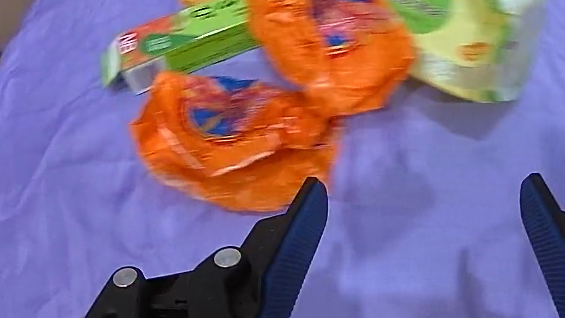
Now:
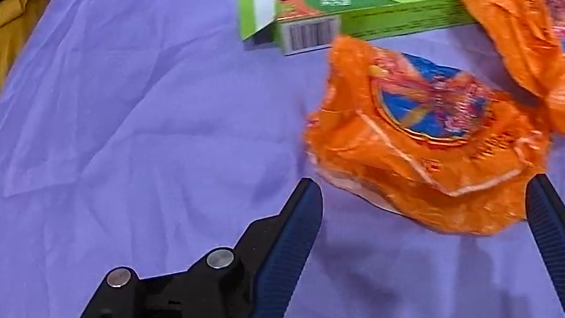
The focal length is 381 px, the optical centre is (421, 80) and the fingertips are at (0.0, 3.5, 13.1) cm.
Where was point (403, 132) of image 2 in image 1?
[197, 136]
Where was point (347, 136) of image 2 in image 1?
[152, 144]
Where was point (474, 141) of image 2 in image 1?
[244, 134]
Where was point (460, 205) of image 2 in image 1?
[246, 188]
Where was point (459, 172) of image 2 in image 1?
[222, 158]
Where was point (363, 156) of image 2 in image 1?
[162, 157]
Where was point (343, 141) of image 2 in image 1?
[149, 148]
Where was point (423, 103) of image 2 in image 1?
[221, 111]
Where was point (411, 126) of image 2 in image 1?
[207, 131]
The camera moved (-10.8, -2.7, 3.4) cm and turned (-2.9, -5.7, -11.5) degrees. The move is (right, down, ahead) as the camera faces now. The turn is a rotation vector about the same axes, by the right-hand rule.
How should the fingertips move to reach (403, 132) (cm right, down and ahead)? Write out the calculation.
In image 1: (197, 136)
Lens distortion: too large to triangulate
Depth ≈ 17.8 cm
Right of the camera = (x - centre x) × depth / focal length = (403 - 421) × 17.8 / 381 = -0.8 cm
Down from the camera = (y - centre y) × depth / focal length = (132 - 80) × 17.8 / 381 = 2.4 cm
From the fingertips = (right, down, depth) - fingertips = (-0.8, 2.4, 17.8) - (0.0, 3.5, 13.1) = (-0.8, -1.1, 4.7) cm
Between the fingers? no
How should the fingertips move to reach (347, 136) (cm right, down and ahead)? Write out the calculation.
In image 1: (152, 144)
Lens distortion: too large to triangulate
Depth ≈ 15.9 cm
Right of the camera = (x - centre x) × depth / focal length = (347 - 421) × 15.9 / 381 = -3.1 cm
Down from the camera = (y - centre y) × depth / focal length = (136 - 80) × 15.9 / 381 = 2.3 cm
From the fingertips = (right, down, depth) - fingertips = (-3.1, 2.3, 15.9) - (0.0, 3.5, 13.1) = (-3.1, -1.2, 2.8) cm
Between the fingers? no
